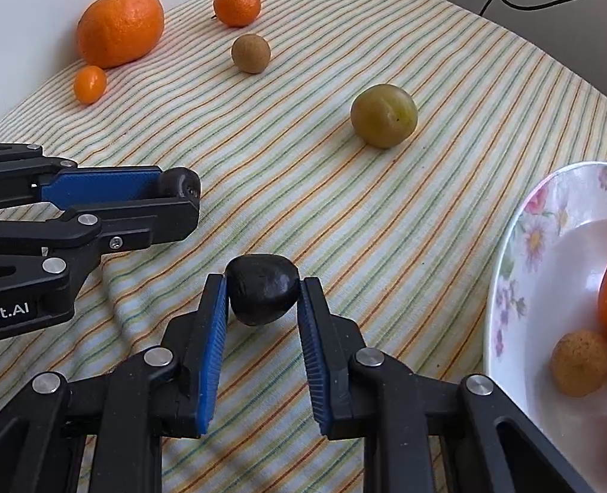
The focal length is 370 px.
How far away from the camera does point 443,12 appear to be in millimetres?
246

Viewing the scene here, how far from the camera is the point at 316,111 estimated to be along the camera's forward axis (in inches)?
7.63

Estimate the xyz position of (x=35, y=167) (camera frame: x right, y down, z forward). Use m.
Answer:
(-0.113, -0.031, 0.123)

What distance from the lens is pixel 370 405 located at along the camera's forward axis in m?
0.072

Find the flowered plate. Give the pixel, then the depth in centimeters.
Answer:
(549, 199), 12.7 centimeters

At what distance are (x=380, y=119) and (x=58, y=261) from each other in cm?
14.7

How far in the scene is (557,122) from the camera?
0.614 feet

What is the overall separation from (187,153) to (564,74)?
281 mm

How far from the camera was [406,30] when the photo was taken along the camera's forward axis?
0.758ft

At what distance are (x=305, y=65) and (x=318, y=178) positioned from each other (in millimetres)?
93

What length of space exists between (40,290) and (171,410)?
0.162 feet

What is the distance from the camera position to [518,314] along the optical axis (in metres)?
0.115

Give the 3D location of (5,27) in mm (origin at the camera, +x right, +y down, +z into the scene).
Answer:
(-224, -160, 172)

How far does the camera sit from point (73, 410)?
0.061m

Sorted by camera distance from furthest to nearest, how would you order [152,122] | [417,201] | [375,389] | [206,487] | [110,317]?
[152,122], [417,201], [110,317], [206,487], [375,389]

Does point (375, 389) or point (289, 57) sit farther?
point (289, 57)

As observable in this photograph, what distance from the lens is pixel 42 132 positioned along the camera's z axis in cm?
19.2

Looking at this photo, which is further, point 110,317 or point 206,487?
point 110,317
